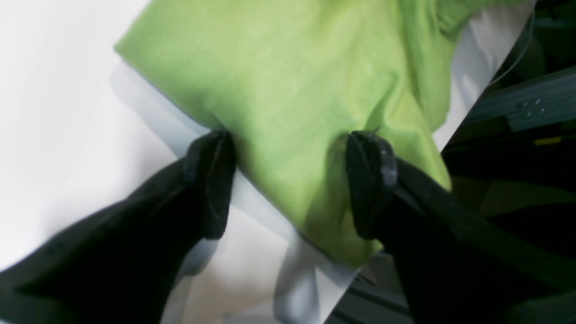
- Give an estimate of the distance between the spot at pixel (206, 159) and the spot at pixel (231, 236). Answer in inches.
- 1.7 in
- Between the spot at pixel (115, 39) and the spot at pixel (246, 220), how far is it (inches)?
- 3.4 in
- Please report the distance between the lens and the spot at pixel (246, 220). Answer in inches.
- 4.3 in
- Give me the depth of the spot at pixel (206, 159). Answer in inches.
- 3.1 in
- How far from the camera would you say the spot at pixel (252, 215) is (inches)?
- 4.3 in
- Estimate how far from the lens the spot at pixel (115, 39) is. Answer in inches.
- 3.7 in
